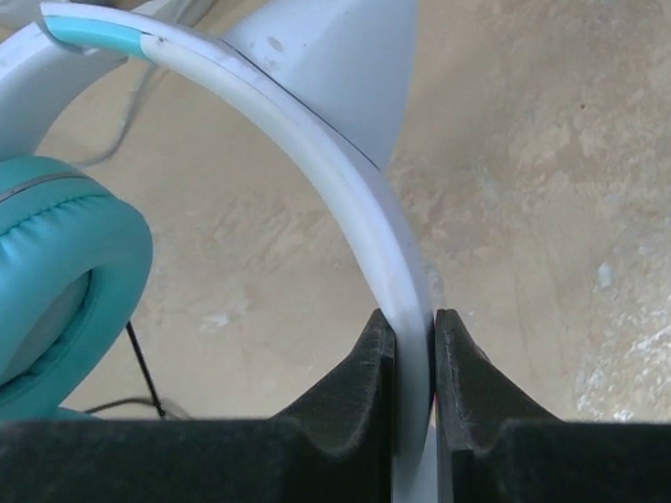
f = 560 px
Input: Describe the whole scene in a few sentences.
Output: A pair of white and teal headphones is seen up close, with the curved headband passing between two dark gripper fingers at the bottom. A padded teal ear cushion is on the left. Behind them is a worn, beige-brown surface with pale patches, and some thin cables are visible on the left.
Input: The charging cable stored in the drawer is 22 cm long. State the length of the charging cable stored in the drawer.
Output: The charging cable in the drawer is 22 cm long.
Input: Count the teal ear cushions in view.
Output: One ear cushion.
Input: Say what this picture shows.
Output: The picture shows a gripper's dark fingers on either side of the white band of a pair of teal-cushioned headphones, above a mottled beige-brown surface.
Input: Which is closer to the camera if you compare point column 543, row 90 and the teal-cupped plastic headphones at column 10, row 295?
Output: The teal-cupped plastic headphones at column 10, row 295
